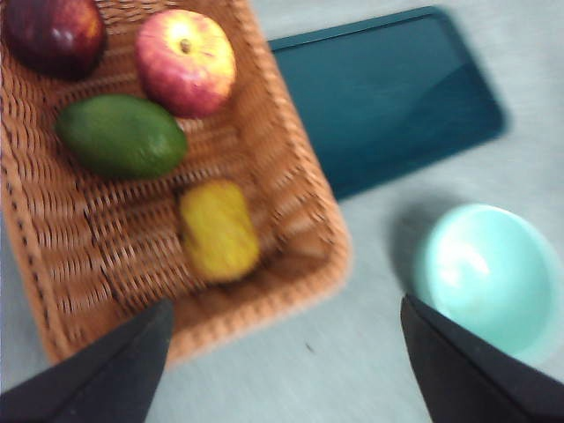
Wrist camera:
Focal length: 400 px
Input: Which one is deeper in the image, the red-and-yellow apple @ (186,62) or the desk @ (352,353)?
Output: the desk
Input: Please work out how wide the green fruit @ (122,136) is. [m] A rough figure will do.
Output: 0.06 m
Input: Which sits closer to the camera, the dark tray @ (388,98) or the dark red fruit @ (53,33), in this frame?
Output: the dark red fruit
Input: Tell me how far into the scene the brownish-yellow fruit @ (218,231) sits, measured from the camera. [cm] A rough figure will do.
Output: 27 cm
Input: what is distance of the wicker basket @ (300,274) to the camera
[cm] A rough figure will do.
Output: 28 cm
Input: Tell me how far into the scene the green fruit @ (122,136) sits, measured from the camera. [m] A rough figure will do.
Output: 0.26 m
